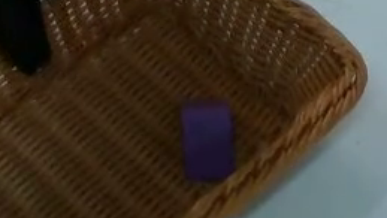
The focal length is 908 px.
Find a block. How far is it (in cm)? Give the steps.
Location: (203, 140)
Endpoints: (180, 142), (236, 139)
Size in the image = √((236 − 180)² + (142 − 139)²) = 56 px
Physical size ≈ 3.3 cm
Depth = focal length × physical size ÷ size in the image = 908 × 3.3 ÷ 56 = 53.5 cm
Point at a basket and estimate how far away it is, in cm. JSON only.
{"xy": [305, 75], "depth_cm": 56.3}
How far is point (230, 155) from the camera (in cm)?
54.5
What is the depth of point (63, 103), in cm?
58.6
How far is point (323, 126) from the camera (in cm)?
51.3
